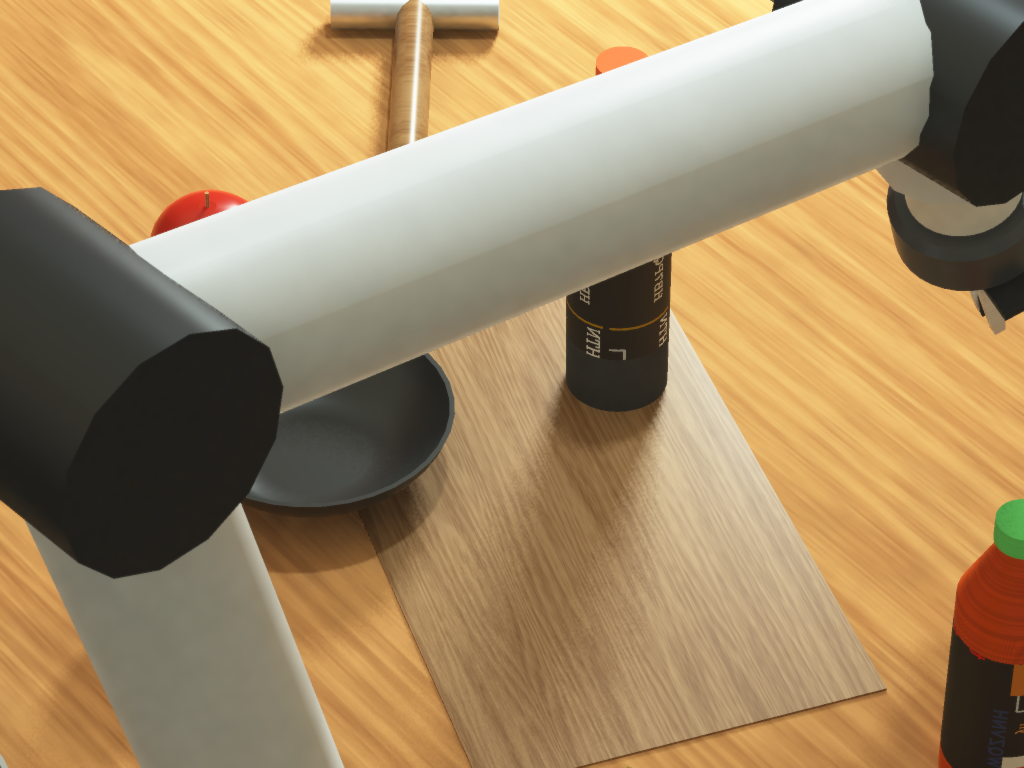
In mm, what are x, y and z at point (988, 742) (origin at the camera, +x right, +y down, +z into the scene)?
(245, 184, 1917)

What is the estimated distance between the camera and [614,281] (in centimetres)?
210.9

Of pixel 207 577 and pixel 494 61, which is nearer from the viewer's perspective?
pixel 207 577

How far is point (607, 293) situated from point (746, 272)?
0.590 feet

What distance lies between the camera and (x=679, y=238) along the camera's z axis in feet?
5.305

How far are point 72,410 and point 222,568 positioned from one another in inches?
6.01

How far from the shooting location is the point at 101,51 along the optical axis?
244.1 cm

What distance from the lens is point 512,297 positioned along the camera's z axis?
1550 millimetres

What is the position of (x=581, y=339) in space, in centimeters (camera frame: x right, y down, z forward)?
(4.0, -2.6, 214.9)

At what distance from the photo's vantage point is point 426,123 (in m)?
2.351

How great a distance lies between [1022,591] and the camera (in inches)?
73.11

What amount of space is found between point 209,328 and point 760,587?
2.391 ft

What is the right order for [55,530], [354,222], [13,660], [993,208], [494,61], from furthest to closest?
[494,61] > [13,660] > [993,208] > [354,222] > [55,530]

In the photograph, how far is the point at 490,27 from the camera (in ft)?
8.017

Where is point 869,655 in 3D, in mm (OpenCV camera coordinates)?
(195, 148, 2029)

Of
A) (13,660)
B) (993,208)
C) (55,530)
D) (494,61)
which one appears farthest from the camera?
(494,61)

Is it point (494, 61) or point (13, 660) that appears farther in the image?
point (494, 61)

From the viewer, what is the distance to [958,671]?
1.904 meters

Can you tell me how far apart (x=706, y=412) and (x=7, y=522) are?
0.409 meters

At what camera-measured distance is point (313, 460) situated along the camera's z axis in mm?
2138

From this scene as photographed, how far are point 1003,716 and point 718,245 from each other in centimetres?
48.1

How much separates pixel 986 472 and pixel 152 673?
741 mm
